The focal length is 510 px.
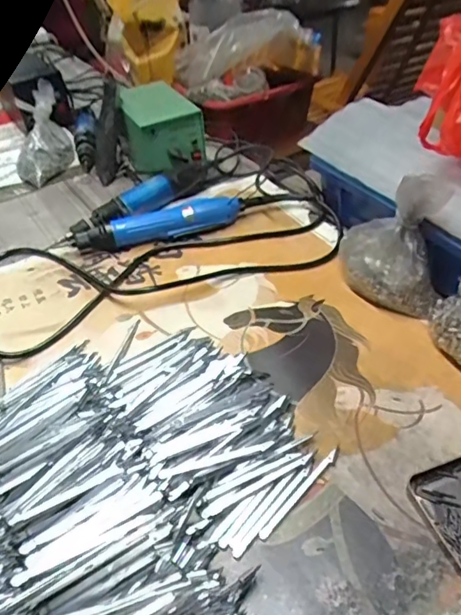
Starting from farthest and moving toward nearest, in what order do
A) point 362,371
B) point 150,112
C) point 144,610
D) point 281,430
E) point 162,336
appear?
point 150,112, point 162,336, point 362,371, point 281,430, point 144,610

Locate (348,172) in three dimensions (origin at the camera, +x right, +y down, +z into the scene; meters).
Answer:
(0.140, -0.160, 0.599)

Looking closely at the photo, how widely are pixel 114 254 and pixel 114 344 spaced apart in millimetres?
173

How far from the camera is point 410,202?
482 millimetres

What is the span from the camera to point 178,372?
452 mm

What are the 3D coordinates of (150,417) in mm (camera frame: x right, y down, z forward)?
(-66, 90, 417)

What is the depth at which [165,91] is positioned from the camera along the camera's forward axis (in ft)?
2.710

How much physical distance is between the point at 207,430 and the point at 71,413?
4.34 inches

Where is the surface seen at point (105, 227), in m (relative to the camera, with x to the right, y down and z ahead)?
(-0.157, -0.101, 0.638)

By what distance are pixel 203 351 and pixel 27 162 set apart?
22.19 inches

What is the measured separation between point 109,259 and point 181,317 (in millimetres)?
154

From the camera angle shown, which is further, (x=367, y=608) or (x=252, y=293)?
(x=252, y=293)

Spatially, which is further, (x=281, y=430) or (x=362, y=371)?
(x=362, y=371)

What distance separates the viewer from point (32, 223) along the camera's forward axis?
28.74 inches

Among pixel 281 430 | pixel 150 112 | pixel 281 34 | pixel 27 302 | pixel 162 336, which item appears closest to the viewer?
pixel 281 430

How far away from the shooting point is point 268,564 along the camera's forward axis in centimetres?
34.0

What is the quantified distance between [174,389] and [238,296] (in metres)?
0.156

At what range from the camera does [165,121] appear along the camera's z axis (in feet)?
2.378

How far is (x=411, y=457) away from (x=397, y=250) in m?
0.209

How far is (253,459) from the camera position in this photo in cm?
39.0

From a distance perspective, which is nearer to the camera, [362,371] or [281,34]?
[362,371]

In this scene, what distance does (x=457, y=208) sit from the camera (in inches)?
19.17

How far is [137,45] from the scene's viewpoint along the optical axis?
1.138m
